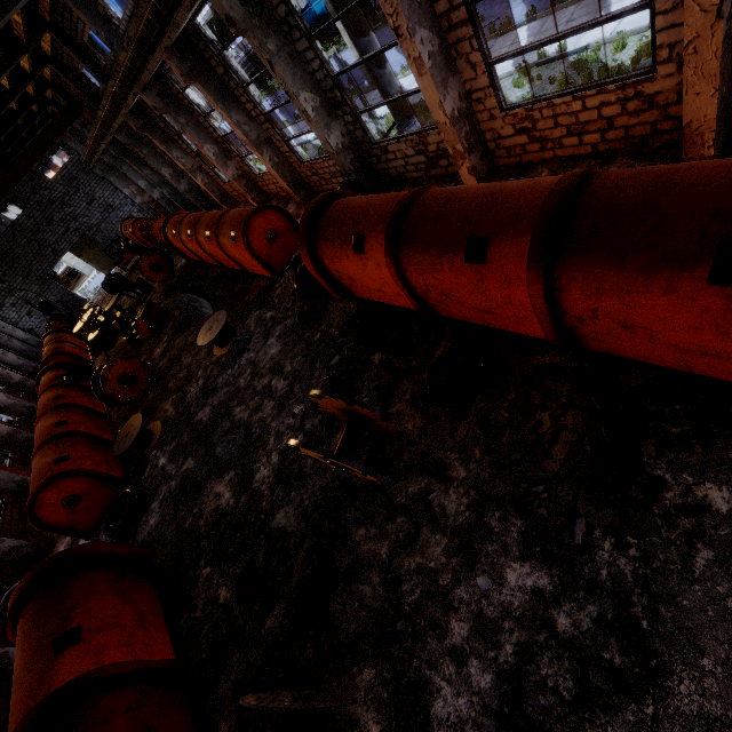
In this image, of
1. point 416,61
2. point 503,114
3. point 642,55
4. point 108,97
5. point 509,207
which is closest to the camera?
point 509,207

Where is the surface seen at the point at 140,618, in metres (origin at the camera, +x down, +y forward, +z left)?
(5.36, 7.78, 4.80)

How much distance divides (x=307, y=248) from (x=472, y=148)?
4.66 metres

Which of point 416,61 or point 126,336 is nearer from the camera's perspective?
point 416,61

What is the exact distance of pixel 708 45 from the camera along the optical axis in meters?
4.85

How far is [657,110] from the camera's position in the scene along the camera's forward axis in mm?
6480

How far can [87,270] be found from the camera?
50.5 metres

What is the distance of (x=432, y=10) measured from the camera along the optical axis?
278 inches

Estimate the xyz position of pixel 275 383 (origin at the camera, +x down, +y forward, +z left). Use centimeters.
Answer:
(51, 1044, 259)

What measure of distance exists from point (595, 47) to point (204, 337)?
14.8 meters

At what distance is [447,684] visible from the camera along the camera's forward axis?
4.74 meters

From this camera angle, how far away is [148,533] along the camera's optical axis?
10398mm

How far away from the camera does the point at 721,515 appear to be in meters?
4.09

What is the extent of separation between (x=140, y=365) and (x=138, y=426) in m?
3.90

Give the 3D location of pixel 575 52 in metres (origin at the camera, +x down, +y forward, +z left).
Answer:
(-9.20, 10.73, -6.15)

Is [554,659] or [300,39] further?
[300,39]

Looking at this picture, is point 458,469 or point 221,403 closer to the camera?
point 458,469

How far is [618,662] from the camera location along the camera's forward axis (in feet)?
13.0

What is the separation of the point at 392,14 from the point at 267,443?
31.2ft

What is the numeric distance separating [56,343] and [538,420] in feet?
96.9

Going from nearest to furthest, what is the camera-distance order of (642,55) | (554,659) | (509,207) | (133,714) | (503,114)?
(554,659)
(509,207)
(133,714)
(503,114)
(642,55)

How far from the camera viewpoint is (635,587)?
13.7 ft

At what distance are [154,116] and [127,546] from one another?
20295mm
